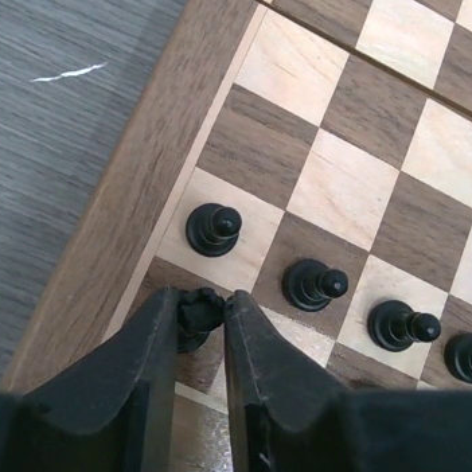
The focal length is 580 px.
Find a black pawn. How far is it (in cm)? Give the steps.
Position in the image: (400, 327)
Edge pixels: (393, 349), (410, 309)
Span in pixels = √((410 − 393)² + (349 − 309)²) = 43 px
Real span ≈ 1.3 cm
Depth = focal length × real span ÷ span in pixels = 580 × 1.3 ÷ 43 = 17.5 cm
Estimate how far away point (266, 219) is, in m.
0.176
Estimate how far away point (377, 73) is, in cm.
19.1
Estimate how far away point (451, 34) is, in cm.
20.0
